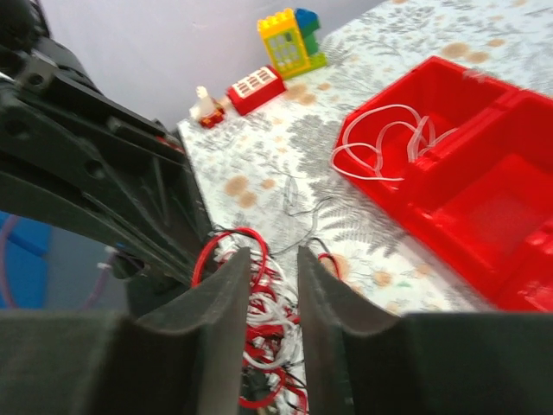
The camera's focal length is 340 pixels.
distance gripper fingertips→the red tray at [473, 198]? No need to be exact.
around 317 millimeters
